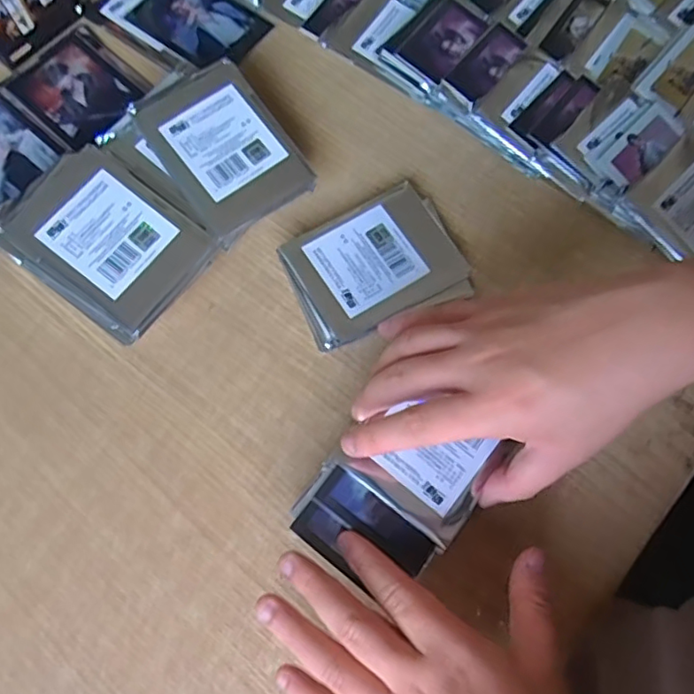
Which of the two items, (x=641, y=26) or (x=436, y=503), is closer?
(x=436, y=503)

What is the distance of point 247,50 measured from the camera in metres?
0.45

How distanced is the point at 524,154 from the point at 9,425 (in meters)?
0.40

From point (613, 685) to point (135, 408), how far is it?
0.31 meters

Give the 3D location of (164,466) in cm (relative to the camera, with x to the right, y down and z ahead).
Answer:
(-11.4, 7.6, 35.1)

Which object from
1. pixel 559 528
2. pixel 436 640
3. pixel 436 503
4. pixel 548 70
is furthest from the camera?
pixel 548 70

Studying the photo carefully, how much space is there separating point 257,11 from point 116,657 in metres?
0.47

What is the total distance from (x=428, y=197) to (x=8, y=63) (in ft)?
1.09

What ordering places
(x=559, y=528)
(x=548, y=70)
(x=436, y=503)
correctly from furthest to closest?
(x=548, y=70), (x=559, y=528), (x=436, y=503)

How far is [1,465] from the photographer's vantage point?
1.138 ft

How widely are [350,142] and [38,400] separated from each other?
0.28 meters

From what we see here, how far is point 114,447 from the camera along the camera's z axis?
0.35 m

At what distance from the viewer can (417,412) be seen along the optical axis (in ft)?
0.90

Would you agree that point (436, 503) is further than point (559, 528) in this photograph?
No

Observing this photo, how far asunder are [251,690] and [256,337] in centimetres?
21.0

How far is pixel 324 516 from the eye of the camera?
31.0cm

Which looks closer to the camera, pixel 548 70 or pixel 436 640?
pixel 436 640

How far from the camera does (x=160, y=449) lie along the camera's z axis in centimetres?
35.5

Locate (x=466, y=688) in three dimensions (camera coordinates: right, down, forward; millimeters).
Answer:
(53, 151, 246)

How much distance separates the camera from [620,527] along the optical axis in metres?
0.34

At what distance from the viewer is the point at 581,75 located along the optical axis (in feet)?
1.43

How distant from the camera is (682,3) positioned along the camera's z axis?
1.509 feet

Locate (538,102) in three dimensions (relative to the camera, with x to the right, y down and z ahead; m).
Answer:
(0.141, -0.179, 0.429)
